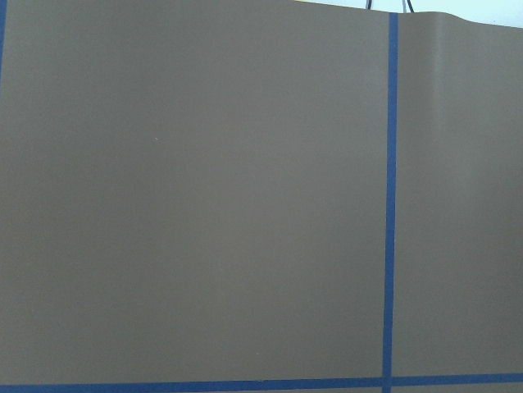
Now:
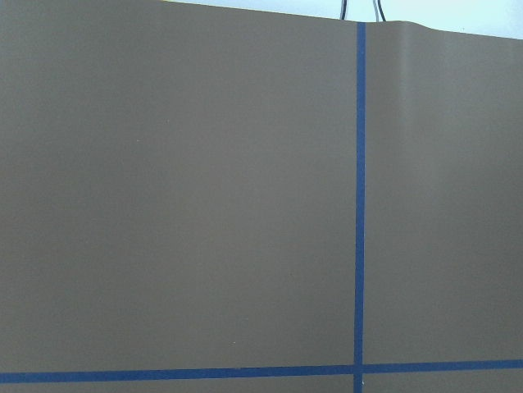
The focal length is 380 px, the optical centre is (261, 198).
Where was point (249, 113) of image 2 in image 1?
[274, 109]
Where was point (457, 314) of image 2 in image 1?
[491, 324]
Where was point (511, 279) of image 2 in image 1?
out of view
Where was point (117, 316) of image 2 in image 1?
[134, 324]
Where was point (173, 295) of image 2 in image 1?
[193, 303]
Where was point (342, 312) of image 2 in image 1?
[370, 321]
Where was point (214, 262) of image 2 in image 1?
[236, 267]
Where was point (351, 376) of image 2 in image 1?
[379, 389]
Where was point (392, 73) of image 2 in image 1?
[425, 68]
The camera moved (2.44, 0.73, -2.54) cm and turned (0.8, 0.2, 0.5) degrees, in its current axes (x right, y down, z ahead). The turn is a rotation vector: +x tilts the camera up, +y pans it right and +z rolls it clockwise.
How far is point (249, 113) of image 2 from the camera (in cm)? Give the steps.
Same point in image 1: (274, 109)
Lens distortion: small
With the camera's turn undone = (274, 109) rotated by (-0.8, -0.2, -0.5) degrees = (272, 114)
Disparity in x = 272 - 249 = 23 px
Pixels from centre = 272 - 261 = 11 px
Depth = (focal length * move right - pixels from centre * move ahead) / disparity = (380 * 2.44 - 11 * (-2.54)) / 23 = (927.2 - (-27.94)) / 23 = 955.14 / 23 = 41.5 cm
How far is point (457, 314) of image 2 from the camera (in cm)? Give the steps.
Same point in image 1: (491, 324)
Lens distortion: small
With the camera's turn undone = (491, 324) rotated by (-0.8, -0.2, -0.5) degrees = (491, 328)
Disparity in x = 491 - 457 = 34 px
Pixels from centre = 491 - 261 = 230 px
Depth = (focal length * move right - pixels from centre * move ahead) / disparity = (380 * 2.44 - 230 * (-2.54)) / 34 = (927.2 - (-584.2)) / 34 = 1511.4 / 34 = 44.5 cm
